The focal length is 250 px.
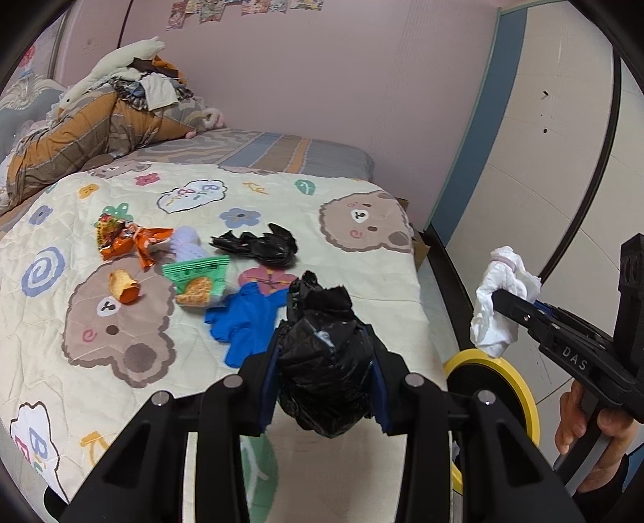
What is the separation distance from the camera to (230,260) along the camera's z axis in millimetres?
342

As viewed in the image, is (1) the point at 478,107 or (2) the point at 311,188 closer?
(2) the point at 311,188

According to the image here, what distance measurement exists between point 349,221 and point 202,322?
1.071 feet

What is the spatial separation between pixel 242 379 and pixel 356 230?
40.7 centimetres

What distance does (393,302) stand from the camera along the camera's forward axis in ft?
1.137

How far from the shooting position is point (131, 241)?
0.954 ft

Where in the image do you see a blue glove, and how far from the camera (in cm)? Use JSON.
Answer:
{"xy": [246, 322], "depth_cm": 24.1}

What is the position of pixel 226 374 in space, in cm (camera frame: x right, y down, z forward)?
(-9.3, 9.8, 21.4)

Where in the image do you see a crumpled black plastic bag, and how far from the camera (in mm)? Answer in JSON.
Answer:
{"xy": [322, 358], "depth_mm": 90}

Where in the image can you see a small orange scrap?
(123, 288)

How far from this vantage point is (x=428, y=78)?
111.8 cm

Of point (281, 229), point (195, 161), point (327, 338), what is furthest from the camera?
point (195, 161)

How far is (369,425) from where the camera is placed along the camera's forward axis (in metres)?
0.211

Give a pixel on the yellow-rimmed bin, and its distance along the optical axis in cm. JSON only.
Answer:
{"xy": [507, 382], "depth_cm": 34.9}

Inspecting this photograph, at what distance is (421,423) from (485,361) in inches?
16.86

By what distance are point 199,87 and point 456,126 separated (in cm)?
183.8

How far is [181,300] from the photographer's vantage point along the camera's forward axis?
0.746ft

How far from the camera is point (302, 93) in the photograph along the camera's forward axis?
1.298m

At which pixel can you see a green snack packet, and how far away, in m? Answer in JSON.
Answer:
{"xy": [197, 282], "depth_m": 0.237}

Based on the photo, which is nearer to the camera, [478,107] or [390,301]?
[390,301]

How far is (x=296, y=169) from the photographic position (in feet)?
2.915

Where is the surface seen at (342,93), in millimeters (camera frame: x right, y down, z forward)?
(127, -1158, 1275)
